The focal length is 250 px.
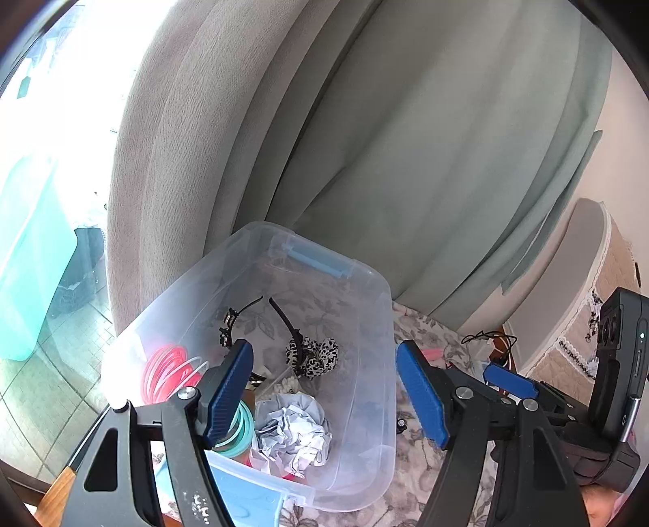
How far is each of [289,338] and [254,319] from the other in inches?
2.66

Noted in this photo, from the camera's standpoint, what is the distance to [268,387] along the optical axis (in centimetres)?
26.5

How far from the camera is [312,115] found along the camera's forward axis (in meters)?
0.40

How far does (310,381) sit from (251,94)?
0.35 meters

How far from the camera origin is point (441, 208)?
466 mm

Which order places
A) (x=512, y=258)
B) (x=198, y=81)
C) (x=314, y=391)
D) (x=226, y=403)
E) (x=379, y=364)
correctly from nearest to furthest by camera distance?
(x=226, y=403)
(x=198, y=81)
(x=379, y=364)
(x=314, y=391)
(x=512, y=258)

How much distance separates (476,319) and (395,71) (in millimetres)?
660

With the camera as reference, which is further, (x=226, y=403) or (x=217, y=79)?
(x=217, y=79)

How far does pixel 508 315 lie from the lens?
583 mm

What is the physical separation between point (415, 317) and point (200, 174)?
587 mm

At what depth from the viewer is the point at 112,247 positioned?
0.15m

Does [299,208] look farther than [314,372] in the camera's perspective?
Yes

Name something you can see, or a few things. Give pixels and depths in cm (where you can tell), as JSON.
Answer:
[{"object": "leopard scrunchie", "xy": [316, 357], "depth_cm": 35.3}, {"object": "clear plastic bin", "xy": [377, 324]}, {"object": "black headband", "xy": [284, 320]}]

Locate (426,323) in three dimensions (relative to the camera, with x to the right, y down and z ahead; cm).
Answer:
(27.5, 11.8, 61.4)

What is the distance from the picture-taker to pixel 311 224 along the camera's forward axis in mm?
536

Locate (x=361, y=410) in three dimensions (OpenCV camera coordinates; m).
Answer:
(0.035, 0.119, 0.201)

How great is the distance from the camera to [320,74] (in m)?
0.32

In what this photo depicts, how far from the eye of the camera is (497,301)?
1.900ft
